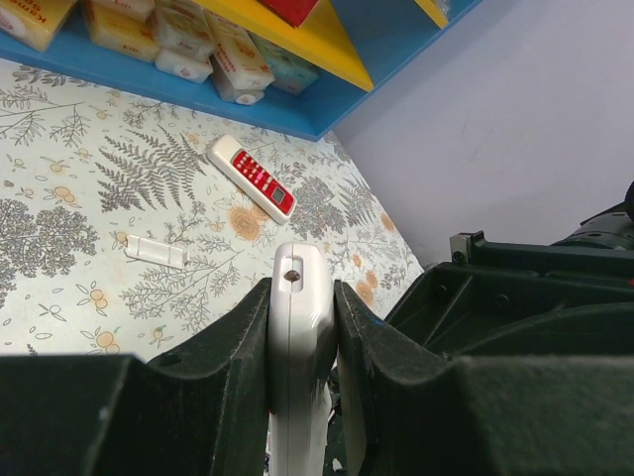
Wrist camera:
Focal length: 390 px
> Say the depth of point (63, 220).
about 317 mm
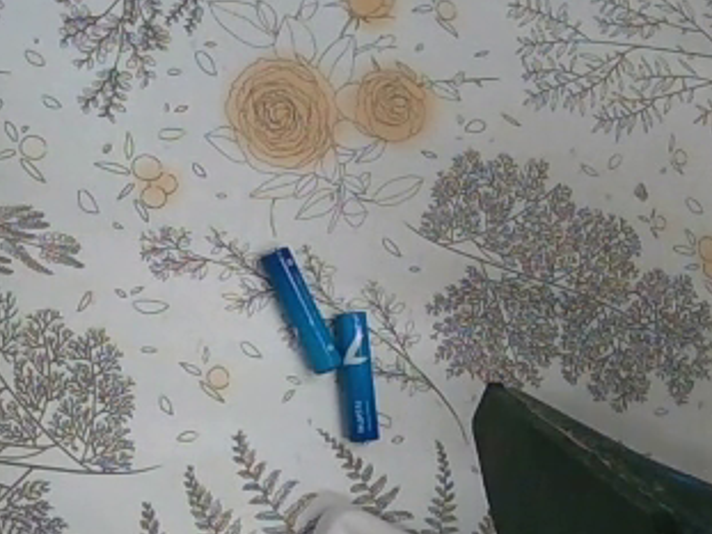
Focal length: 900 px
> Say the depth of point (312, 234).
about 307 mm
